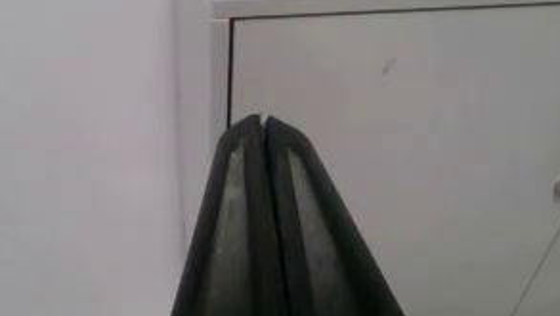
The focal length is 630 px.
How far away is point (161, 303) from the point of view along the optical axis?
0.950m

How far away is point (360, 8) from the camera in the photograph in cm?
33.9

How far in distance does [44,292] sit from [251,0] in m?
0.714

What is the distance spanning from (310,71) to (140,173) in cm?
46.4

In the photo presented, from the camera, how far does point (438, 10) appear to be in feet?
1.163

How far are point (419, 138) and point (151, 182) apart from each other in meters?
0.452

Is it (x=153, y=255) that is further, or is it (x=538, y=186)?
(x=153, y=255)

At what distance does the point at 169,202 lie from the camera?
0.815 metres

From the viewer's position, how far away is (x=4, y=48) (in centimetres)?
63.5

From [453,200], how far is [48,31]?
43.7 cm

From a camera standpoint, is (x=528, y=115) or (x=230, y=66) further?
(x=528, y=115)

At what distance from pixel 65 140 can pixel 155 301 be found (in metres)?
0.339

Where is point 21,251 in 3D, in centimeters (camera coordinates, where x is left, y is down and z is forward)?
(35.8, 12.9, 82.1)

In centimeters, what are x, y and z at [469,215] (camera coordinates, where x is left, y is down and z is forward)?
(-13.9, 4.3, 48.3)

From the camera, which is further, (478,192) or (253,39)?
(478,192)

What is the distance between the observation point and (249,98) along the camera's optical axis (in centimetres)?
35.7

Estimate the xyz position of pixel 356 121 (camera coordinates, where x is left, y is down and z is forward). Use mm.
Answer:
(-45, -22, 392)

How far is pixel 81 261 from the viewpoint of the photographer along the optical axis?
0.857 meters

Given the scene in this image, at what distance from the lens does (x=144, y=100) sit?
0.709 m

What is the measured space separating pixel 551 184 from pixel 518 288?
13.0 centimetres

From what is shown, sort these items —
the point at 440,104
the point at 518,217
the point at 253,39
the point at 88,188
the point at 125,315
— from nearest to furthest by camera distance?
the point at 253,39 < the point at 440,104 < the point at 518,217 < the point at 88,188 < the point at 125,315

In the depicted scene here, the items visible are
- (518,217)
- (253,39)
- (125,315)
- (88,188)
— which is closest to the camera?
(253,39)

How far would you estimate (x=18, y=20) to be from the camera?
620 millimetres
